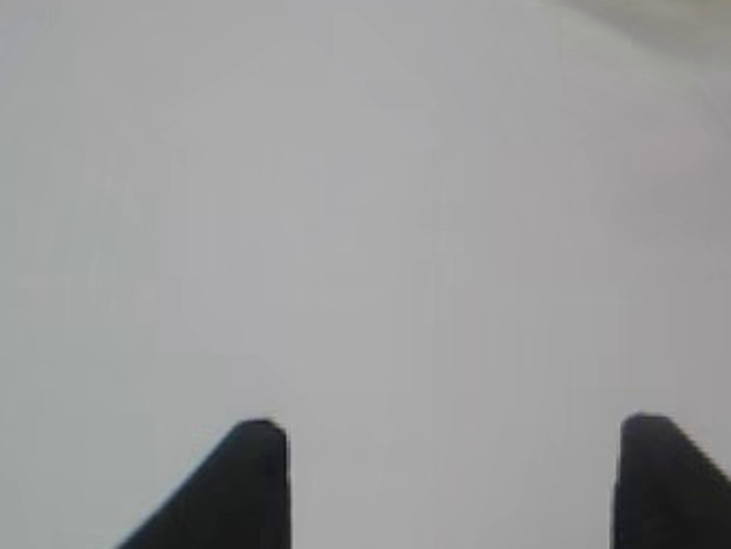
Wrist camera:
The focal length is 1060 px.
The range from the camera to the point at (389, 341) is 16in.
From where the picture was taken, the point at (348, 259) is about 17in away.
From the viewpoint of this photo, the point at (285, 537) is 5in away.
